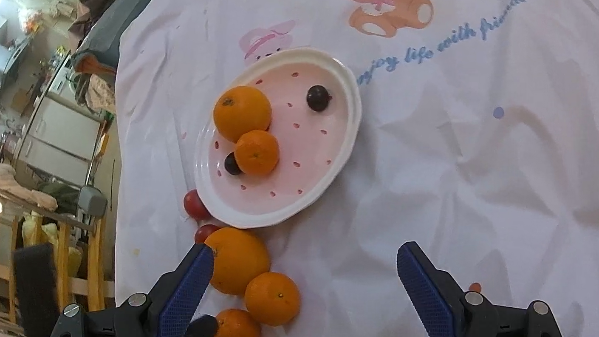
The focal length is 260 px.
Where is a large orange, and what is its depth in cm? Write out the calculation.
Pixel: (243, 108)
Opposite edges: (214, 123), (268, 100)
Size in pixels = sqrt((268 - 214)**2 + (123 - 100)**2) = 59 px
Physical size ~ 6.1 cm
Distance = focal length * physical size / size in pixels = 260 * 6.1 / 59 = 26.9 cm
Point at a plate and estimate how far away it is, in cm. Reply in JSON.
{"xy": [314, 143], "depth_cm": 25.0}
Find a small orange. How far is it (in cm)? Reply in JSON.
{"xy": [272, 296], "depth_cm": 18.4}
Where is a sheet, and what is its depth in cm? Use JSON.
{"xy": [505, 146], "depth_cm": 15.6}
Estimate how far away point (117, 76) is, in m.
0.418
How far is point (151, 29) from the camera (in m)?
0.468
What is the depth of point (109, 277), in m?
1.153
